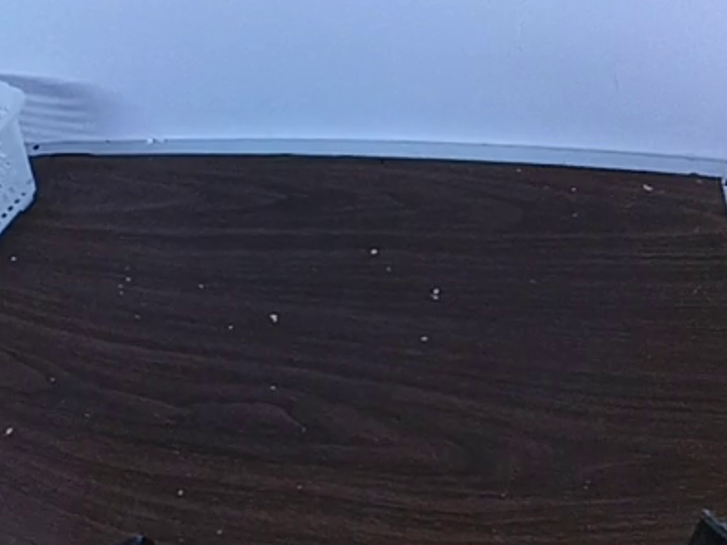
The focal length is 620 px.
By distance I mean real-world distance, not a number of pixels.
distance from the spot at pixel (554,79) to the spot at pixel (658,221): 13 centimeters.
the spot at pixel (491,79) to the spot at pixel (348,369) straight line: 25 centimeters.
range the spot at pixel (163,172) to the spot at pixel (90,239): 9 centimeters.
depth to the spot at pixel (491,79): 46 centimeters.
the spot at pixel (90,239) camera depth: 51 centimeters.
depth of the spot at pixel (554,152): 48 centimeters.
the spot at pixel (348,369) range from camera: 39 centimeters.
